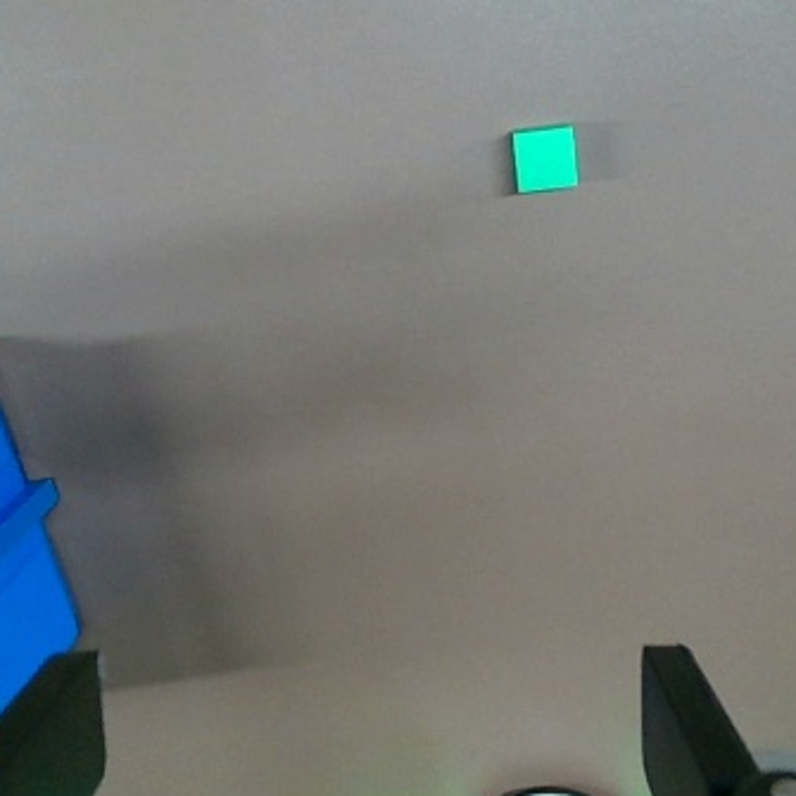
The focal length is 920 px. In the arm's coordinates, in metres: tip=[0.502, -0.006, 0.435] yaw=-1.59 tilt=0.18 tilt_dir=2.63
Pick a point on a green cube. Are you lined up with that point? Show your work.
Green cube: at (540, 148)
Going straight down, the gripper lands at: (467, 238)
Error right in the image: about 0.044 m
Error up in the image: about 0.058 m
Image right, in the arm's axes = (cos(yaw), sin(yaw)) = (cos(-1.59), sin(-1.59)) = (-0.019, -1.000)
Image up, in the arm's axes = (-sin(yaw), cos(yaw)) = (1.000, -0.019)
Move = error right * image right + error up * image up = 0.044 * (-0.019, -1.000) + 0.058 * (1.000, -0.019) = (0.057, -0.045) m
Target = tip + move = (0.502, -0.006) + (0.057, -0.045) = (0.559, -0.051) m
Length of the move = sqrt(0.057^2 + (-0.045)^2) = 0.073 m
Lined up (within 0.02 m)? 0.073 >= 0.02, so no
